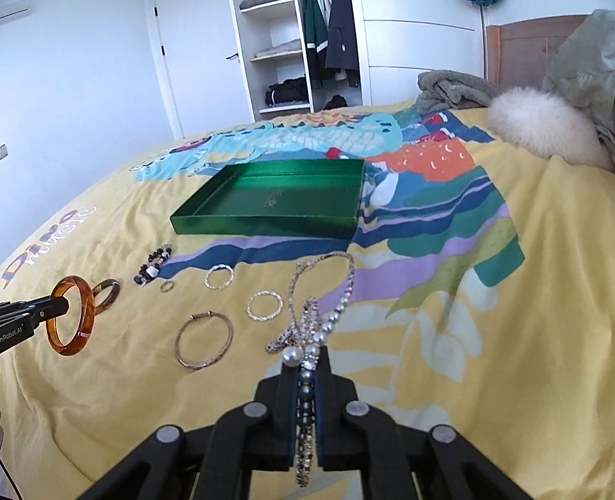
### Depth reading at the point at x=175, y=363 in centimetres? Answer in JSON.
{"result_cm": 25}

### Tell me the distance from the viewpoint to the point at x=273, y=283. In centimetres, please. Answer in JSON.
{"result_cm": 33}

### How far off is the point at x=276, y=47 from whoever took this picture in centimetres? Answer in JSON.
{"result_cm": 158}

